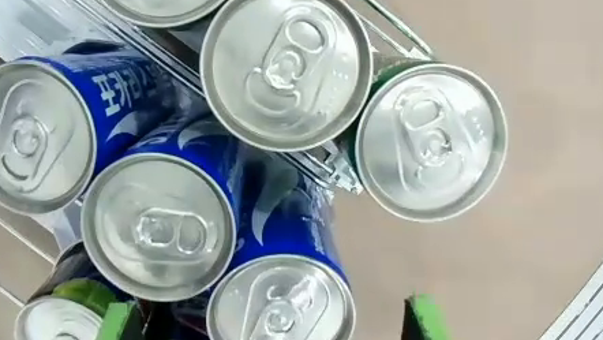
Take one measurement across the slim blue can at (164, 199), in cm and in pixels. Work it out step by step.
Real span ~ 5.0 cm
Edge pixels: (125, 154), (225, 270)
Apparent span = sqrt((225 - 125)**2 + (270 - 154)**2) = 153 px
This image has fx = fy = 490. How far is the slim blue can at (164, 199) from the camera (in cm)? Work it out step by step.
Distance from the camera = focal length * real span / apparent span = 490 * 5.0 / 153 = 16.0 cm
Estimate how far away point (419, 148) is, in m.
0.15
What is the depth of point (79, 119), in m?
0.15
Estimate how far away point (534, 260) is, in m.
0.32
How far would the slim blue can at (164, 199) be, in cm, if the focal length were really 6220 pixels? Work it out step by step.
Distance from the camera = focal length * real span / apparent span = 6220 * 5.0 / 153 = 203.3 cm
